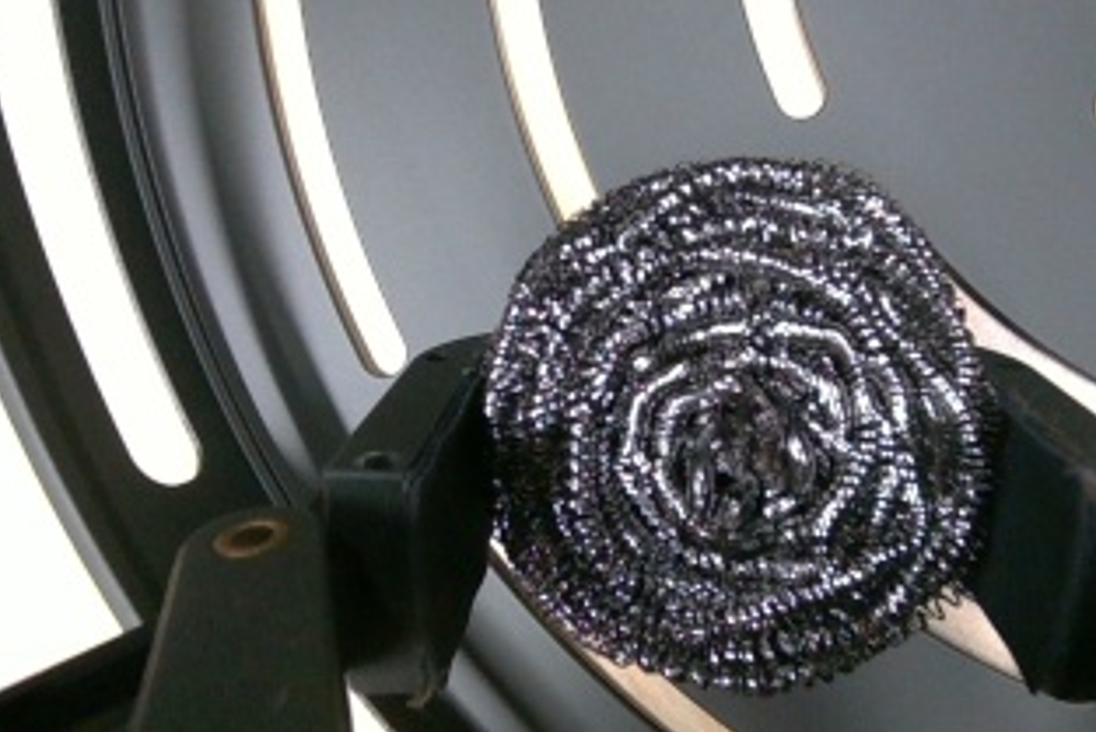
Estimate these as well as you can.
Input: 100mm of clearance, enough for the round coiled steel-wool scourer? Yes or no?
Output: Yes.
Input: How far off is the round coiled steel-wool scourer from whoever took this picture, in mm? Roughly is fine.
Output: 67mm.
